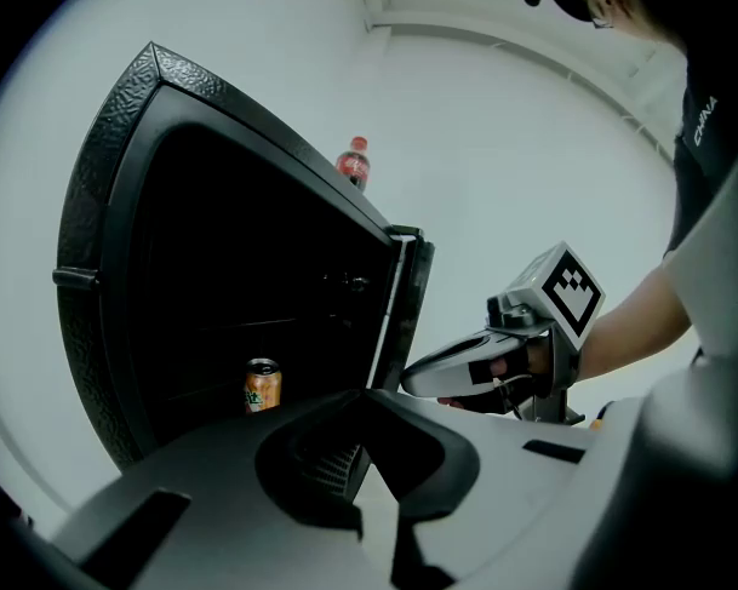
Camera-wise, the can at x=262, y=384 or pixel x=269, y=143, which is closer?
Answer:
Pixel x=269, y=143
Camera-wise, pixel x=481, y=245 or pixel x=375, y=213, which is closer?
Answer:
Pixel x=375, y=213
Camera-wise, pixel x=273, y=364 or pixel x=253, y=150, which is closer?
Answer:
Pixel x=253, y=150
Camera-wise, pixel x=272, y=394 or pixel x=457, y=309, which is closer?
Answer:
Pixel x=272, y=394
I need the actual distance from pixel x=272, y=394 to pixel x=481, y=245, not the on-screen one. No need to be exact.
Answer:
76 centimetres
